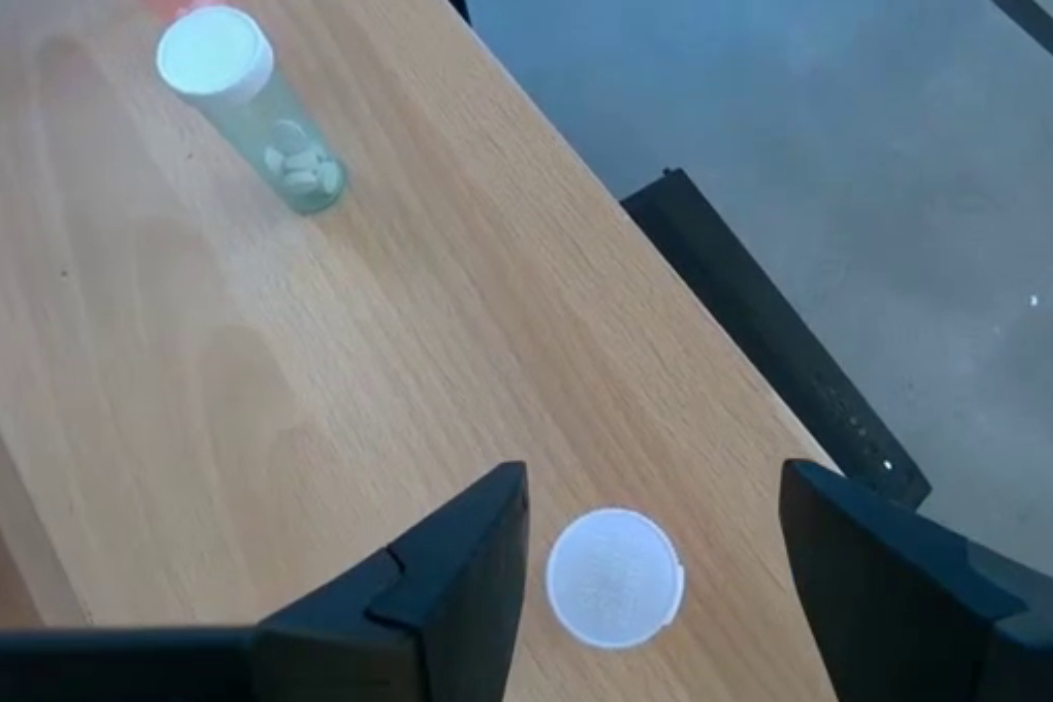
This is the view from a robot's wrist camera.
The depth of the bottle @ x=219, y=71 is 16.2 cm.
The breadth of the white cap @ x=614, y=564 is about 2.6 cm.
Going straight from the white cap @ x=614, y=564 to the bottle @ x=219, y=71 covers 15.0 cm.
